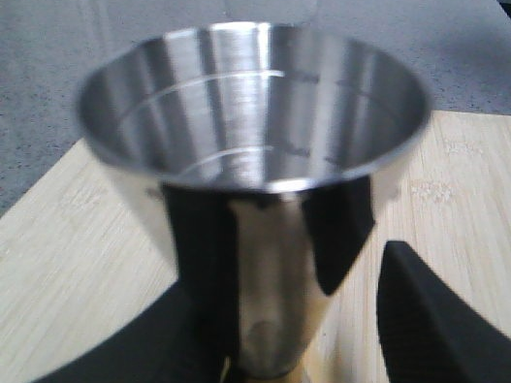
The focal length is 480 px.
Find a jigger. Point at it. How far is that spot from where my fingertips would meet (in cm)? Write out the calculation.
Where the fingertips would meet: pixel (309, 272), depth: about 11.6 cm
Jigger: pixel (255, 142), depth: about 9.5 cm
Forward = object depth - fingertip depth = 9.5 - 11.6 = -2.1 cm
Right of the fingertips: about -1.1 cm
Down from the fingertips: about -3.2 cm
Distance = sqrt(forward^2 + right^2 + down^2) = sqrt((-2.1)^2 + (-1.1)^2 + (-3.2)^2) = 4.0 cm
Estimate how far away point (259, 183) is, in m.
0.09
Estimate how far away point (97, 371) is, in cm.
6.3
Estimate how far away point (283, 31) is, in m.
0.09
